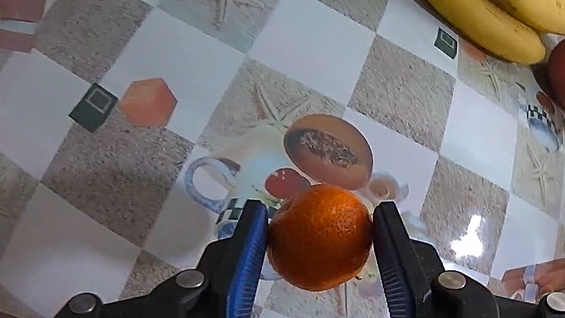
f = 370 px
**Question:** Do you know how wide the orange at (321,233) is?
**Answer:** ~38 mm

